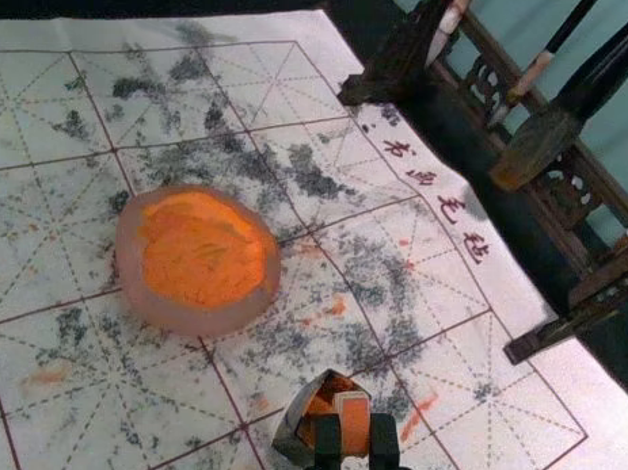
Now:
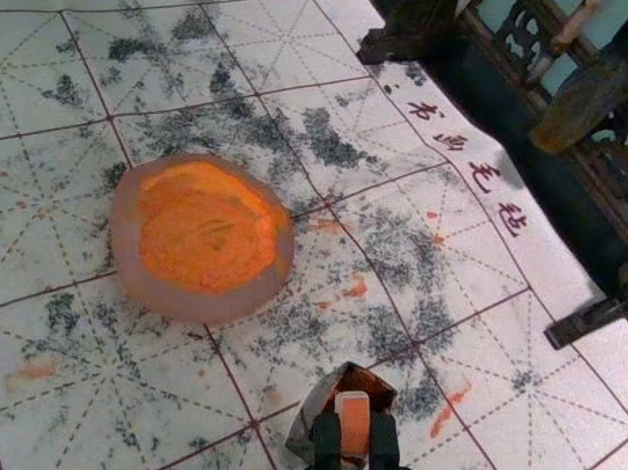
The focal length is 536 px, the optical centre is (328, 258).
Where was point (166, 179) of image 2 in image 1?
[166, 207]
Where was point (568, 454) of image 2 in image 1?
[523, 457]
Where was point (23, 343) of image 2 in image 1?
[37, 351]
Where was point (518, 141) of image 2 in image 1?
[482, 177]
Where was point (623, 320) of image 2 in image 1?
[572, 338]
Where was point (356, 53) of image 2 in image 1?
[336, 95]
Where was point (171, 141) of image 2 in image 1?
[169, 172]
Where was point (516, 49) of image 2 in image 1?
[479, 97]
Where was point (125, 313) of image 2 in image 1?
[128, 326]
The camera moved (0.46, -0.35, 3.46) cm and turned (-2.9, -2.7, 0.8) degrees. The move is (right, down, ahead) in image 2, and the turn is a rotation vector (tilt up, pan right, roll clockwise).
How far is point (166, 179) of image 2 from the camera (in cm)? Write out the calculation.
Match in image 1: (166, 207)
Lens distortion: small
Corrected for the turn = (166, 207) rotated by (2.9, 2.7, -0.8) degrees = (191, 182)
Parallax in x = 191 - 166 = 25 px
Pixels from centre = 191 - 328 = -137 px
Depth = (focal length * move right - pixels from centre * move ahead) / parallax = (536 * 0.46 - (-137) * 3.46) / 25 = (246.56 - (-474.02)) / 25 = 720.58 / 25 = 28.8 cm
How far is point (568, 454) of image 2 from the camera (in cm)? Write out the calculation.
Match in image 1: (523, 457)
Lens distortion: small
Corrected for the turn = (523, 457) rotated by (2.9, 2.7, -0.8) degrees = (551, 427)
Parallax in y = 427 - 454 = -27 px
Pixels from centre = 427 - 258 = 169 px
Depth = (focal length * move down - pixels from centre * move ahead) / parallax = (536 * (-0.35) - 169 * 3.46) / (-27) = (-187.6 - 584.74) / (-27) = -772.34 / (-27) = 28.6 cm
